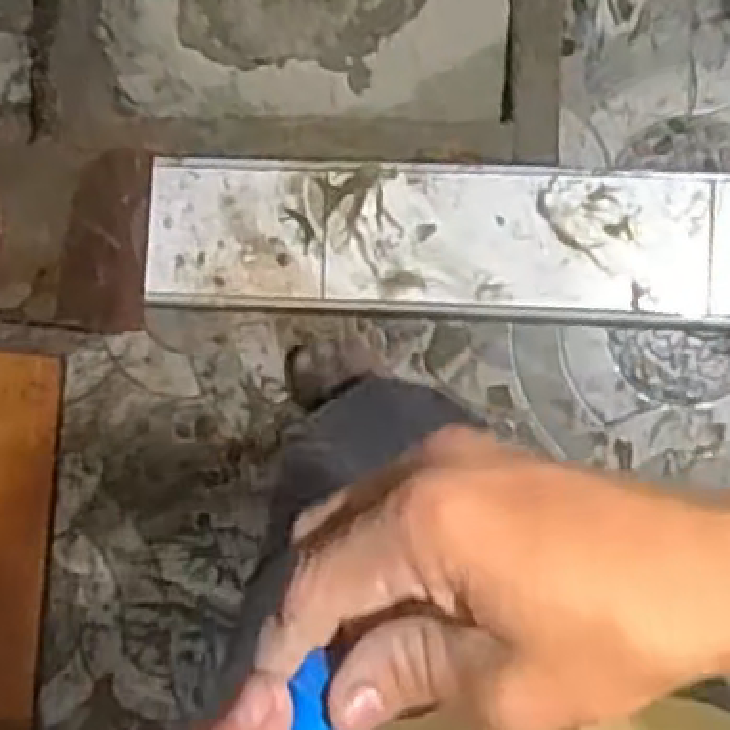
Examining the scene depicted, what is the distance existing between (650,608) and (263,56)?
1.042 metres

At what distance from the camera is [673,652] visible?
284 millimetres

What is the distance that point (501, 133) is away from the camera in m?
1.165

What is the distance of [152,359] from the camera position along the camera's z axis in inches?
53.37

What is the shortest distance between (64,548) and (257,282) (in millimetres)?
450

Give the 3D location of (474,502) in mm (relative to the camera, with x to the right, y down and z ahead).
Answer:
(28, 35, 290)

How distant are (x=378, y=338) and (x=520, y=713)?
40.34 inches

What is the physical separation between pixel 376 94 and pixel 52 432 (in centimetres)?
59.6

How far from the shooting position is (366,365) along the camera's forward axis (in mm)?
1294

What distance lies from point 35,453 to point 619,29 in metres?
0.872

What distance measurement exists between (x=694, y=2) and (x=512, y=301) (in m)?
0.433

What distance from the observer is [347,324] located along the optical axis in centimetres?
131.8

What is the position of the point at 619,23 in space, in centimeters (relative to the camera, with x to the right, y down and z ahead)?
(29.7, -39.8, 125.3)

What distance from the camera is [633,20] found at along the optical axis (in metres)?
1.251

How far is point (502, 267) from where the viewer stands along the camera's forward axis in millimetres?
1132

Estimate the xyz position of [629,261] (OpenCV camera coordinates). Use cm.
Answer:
(26.9, -10.7, 112.0)

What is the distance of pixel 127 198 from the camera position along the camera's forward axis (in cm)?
119.2

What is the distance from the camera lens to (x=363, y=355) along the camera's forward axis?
129.8 cm
